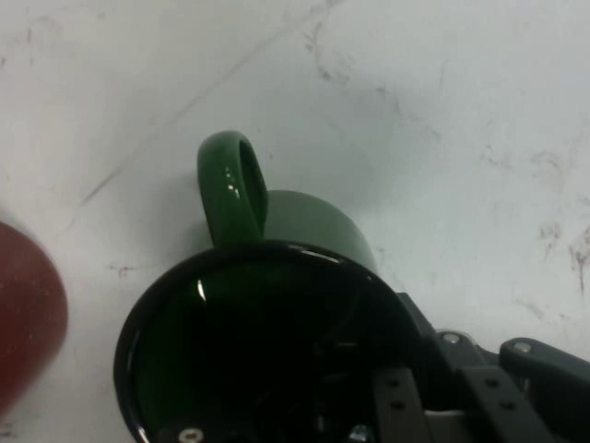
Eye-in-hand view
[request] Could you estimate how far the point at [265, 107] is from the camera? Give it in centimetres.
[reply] 22.7 centimetres.
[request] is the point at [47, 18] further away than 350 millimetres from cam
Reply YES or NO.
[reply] NO
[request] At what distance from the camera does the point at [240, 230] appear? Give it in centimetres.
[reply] Approximately 14.3 centimetres.
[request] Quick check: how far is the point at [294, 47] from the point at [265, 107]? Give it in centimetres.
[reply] They're about 2.6 centimetres apart.
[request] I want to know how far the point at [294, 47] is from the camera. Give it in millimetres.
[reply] 220 millimetres.
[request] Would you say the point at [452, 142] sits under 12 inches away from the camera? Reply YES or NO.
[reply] YES
